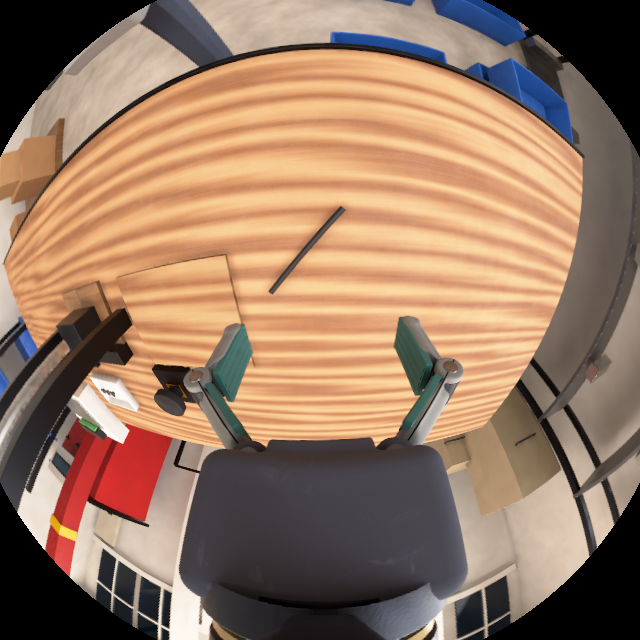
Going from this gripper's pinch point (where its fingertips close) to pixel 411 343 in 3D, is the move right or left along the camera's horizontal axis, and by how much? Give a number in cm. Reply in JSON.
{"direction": "right", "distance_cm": 4.8}

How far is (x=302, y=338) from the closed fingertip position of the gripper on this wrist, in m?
0.283

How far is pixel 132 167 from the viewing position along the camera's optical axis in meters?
0.214

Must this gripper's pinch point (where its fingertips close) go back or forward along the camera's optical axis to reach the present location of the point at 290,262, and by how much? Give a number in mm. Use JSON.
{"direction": "forward", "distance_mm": 198}

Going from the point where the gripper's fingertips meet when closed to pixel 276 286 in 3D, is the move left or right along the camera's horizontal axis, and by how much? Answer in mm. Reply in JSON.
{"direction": "left", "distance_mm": 72}

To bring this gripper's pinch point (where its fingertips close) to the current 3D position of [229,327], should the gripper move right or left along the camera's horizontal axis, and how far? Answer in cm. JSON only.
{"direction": "left", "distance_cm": 5.7}

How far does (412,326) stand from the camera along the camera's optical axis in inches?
4.58

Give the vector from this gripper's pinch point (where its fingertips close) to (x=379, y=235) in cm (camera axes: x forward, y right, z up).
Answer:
(17.4, 9.1, 14.1)

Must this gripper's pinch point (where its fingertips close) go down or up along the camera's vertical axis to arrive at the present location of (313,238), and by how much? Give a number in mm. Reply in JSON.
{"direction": "up", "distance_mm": 131}

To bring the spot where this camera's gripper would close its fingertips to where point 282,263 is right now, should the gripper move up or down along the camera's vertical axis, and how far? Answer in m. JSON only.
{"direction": "up", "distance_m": 0.100}

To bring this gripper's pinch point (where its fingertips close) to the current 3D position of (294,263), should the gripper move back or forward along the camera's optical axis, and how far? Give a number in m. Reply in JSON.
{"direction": "forward", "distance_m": 0.189}

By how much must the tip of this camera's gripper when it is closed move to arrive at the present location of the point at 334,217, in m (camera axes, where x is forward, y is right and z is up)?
(0.151, 0.020, 0.157)

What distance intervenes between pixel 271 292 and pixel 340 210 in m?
0.171

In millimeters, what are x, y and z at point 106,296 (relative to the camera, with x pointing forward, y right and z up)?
(352, -536, 59)

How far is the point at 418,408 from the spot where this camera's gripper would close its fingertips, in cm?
7.7

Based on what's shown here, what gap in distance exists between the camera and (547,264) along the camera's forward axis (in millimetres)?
309

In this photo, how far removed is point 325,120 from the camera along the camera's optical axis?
21.4cm

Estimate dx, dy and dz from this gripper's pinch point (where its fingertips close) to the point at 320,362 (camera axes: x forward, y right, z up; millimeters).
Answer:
(314, 0, -80)
